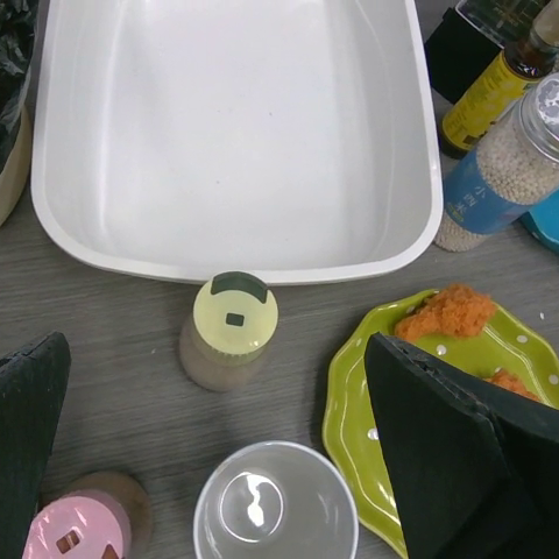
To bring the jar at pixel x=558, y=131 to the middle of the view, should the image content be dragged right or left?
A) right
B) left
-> B
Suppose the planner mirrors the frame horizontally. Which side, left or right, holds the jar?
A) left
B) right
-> A
